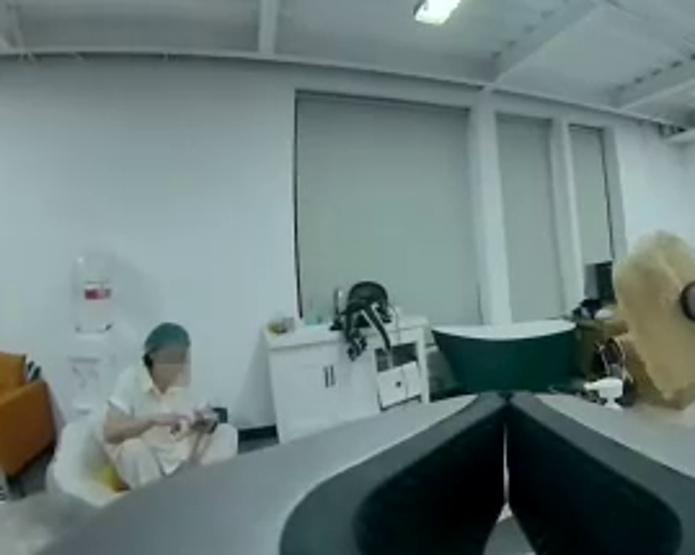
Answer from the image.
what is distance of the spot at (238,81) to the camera 2.79 meters.
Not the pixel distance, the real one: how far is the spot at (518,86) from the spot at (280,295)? 2.66 meters.
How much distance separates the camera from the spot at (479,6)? 2.08 meters.
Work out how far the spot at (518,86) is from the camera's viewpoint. 2.94 meters.
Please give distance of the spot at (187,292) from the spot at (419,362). 1.62 meters.
